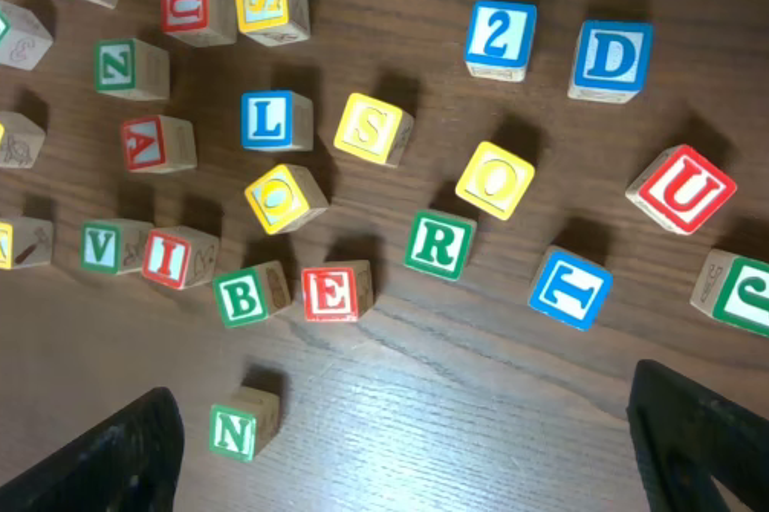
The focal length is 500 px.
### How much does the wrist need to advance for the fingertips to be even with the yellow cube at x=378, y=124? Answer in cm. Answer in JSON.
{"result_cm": 18.2}

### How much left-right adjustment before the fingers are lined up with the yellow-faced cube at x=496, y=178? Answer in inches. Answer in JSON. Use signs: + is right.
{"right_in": 2.0}

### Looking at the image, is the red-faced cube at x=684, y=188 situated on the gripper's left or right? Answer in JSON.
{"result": "right"}

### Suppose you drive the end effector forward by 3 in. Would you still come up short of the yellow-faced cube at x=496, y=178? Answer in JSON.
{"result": true}

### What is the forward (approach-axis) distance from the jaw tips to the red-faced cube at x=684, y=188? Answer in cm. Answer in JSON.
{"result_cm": 13.8}

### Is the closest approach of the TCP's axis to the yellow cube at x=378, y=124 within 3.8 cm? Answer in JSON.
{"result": true}

